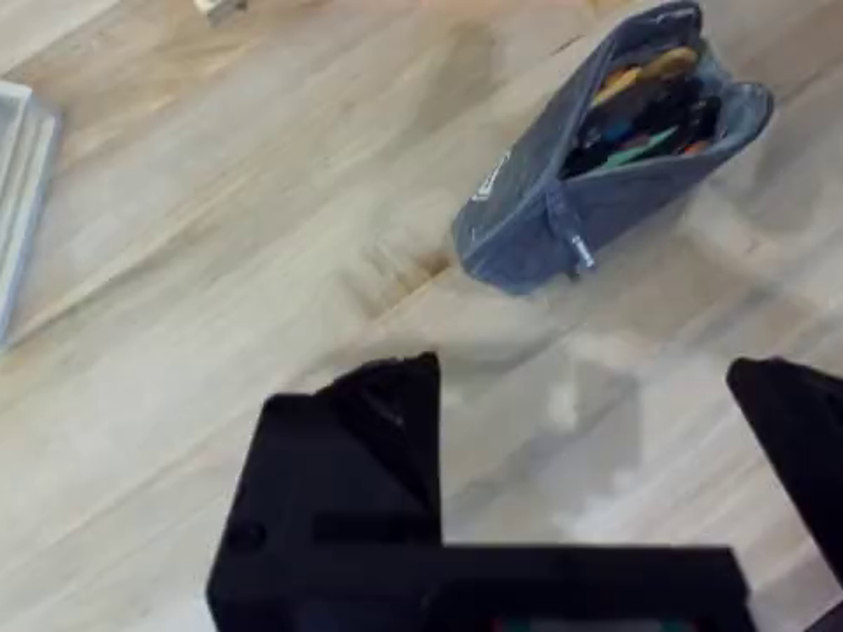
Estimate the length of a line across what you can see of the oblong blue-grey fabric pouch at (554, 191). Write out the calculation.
True size: about 23.7 cm
Opposite edges: (463, 267), (715, 58)
Size in pixels = sqrt((715 - 463)^2 + (267 - 58)^2) = 327 px
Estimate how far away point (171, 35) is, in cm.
49.6
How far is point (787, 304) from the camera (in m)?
0.48
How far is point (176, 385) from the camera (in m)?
0.47
